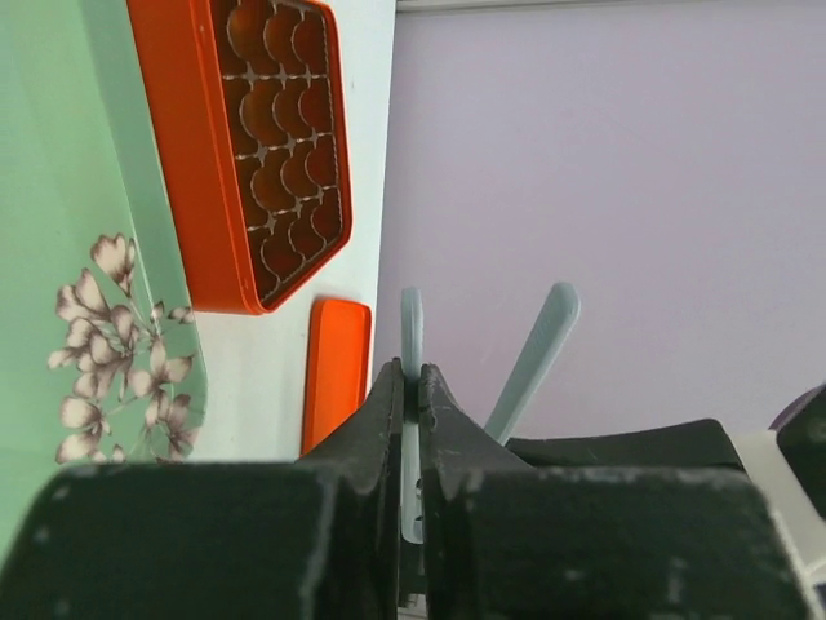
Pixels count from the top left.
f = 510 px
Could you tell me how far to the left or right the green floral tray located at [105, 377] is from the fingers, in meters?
0.156 m to the left
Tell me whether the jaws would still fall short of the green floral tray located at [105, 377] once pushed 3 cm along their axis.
yes
